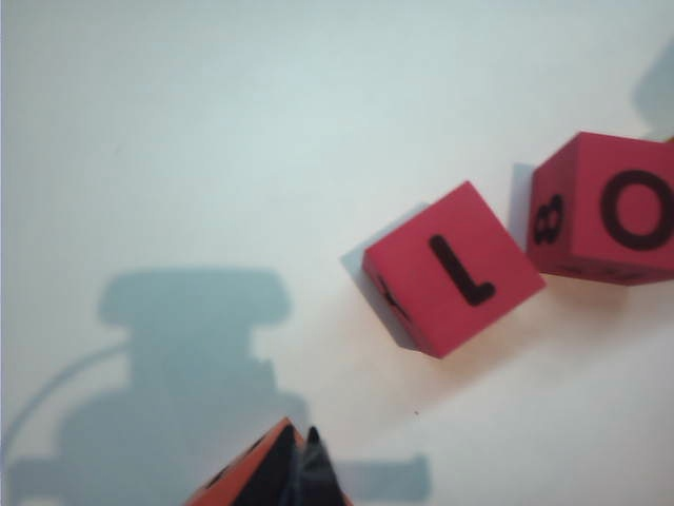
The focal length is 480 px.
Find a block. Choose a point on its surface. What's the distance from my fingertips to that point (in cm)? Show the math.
Where the fingertips would meet: at (299, 446), depth ≈ 9.5 cm
Block: at (450, 271), depth ≈ 18.4 cm
Forward = object depth − fingertip depth = 18.4 − 9.5 = 8.9 cm
Right of the fingertips ≈ 4.9 cm
Down from the fingertips ≈ -3.1 cm
Straight-line distance = √(forward² + right² + down²) = √(8.9² + 4.9² + (-3.1)²) = 10.6 cm
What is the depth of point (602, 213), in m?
0.185
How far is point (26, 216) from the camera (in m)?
0.246
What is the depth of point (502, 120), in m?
0.246
